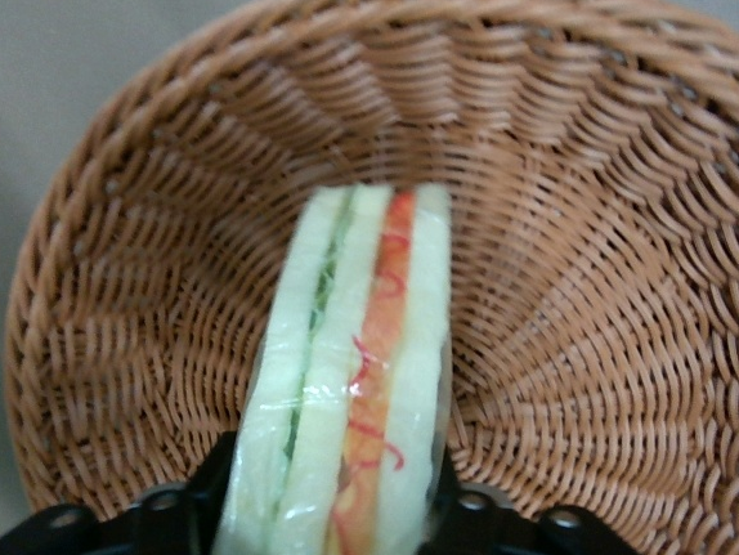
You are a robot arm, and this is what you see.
Say the depth of point (246,26). Measure in cm.

It's about 13.7 centimeters away.

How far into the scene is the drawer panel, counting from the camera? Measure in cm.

I'd need a view that shows the drawer panel, and this one doesn't.

is there a sandwich here
Return a boolean.

True

